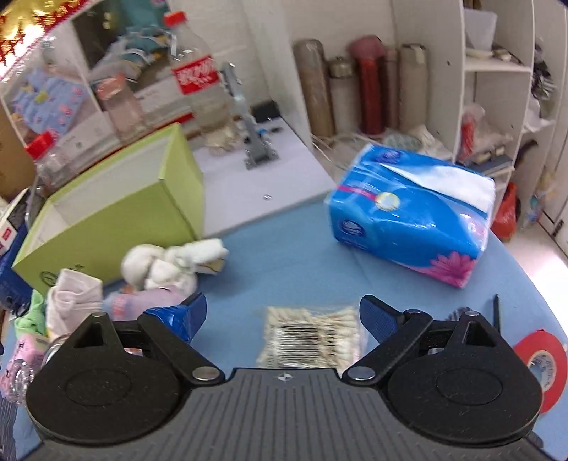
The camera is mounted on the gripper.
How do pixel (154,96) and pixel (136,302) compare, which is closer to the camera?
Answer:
pixel (136,302)
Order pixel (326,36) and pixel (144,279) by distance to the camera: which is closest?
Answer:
pixel (144,279)
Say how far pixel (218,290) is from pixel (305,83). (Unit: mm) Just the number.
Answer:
427
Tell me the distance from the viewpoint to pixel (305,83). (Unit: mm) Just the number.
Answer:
468
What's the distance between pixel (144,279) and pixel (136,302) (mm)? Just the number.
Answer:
73
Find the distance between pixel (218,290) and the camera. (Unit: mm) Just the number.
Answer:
250
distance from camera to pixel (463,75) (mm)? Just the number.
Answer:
343
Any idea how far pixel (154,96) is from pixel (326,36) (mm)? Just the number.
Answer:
366
